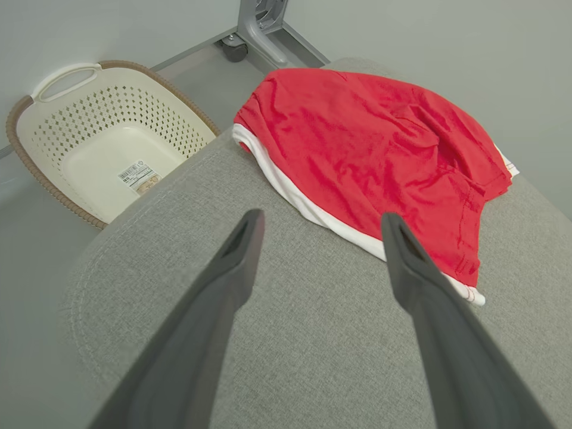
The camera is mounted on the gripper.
> Let me know the depth of the surface at 488,322.
265 millimetres
> Say which is nearer to the lens: the surface at 546,209 or the surface at 526,259.
The surface at 526,259
> the depth at the surface at 148,262?
227 millimetres
> Need to know the nearer one: the surface at 521,58 or the surface at 373,126.
The surface at 373,126
> Length of the straight line joining the surface at 148,262 and the surface at 521,58?
712 millimetres
> What's the z-distance of the surface at 385,341 from the camera?
237 millimetres
